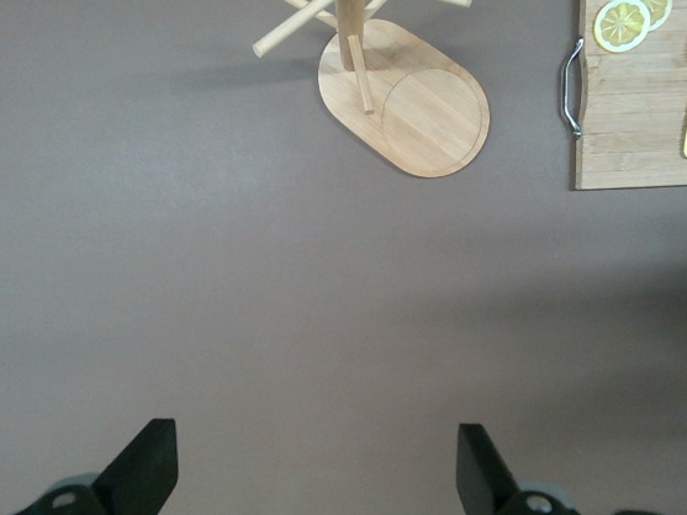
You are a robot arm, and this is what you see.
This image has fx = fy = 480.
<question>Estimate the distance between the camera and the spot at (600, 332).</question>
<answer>It's 614 mm away.</answer>
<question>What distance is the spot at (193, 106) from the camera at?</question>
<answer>Roughly 587 mm.</answer>
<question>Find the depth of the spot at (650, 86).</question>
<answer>Roughly 558 mm from the viewpoint.</answer>
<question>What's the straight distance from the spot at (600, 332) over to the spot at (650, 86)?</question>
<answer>Estimated: 304 mm.</answer>
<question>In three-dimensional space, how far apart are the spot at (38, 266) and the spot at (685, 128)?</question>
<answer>They're about 818 mm apart.</answer>
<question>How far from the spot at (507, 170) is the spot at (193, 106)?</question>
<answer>~393 mm</answer>
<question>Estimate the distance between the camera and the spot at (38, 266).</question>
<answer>Roughly 615 mm.</answer>
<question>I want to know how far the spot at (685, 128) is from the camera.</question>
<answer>I'd estimate 564 mm.</answer>
